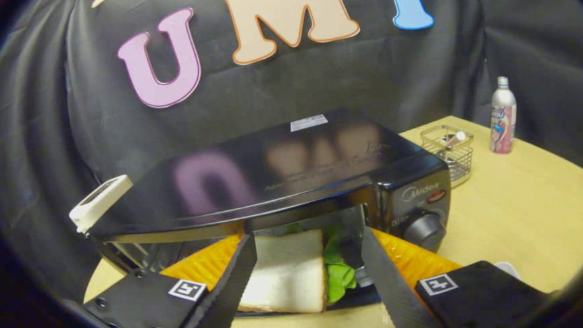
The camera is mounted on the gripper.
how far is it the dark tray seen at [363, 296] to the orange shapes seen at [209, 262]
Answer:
18.0 cm.
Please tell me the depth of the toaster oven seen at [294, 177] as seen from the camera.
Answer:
15.0 cm.
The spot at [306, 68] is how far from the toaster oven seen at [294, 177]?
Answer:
51.0 cm.
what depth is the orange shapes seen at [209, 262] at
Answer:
9.9 cm.
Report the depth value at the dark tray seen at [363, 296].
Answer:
18.7 cm.
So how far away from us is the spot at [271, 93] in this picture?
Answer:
58.5 cm.
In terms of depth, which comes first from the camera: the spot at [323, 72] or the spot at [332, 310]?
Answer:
The spot at [332, 310].
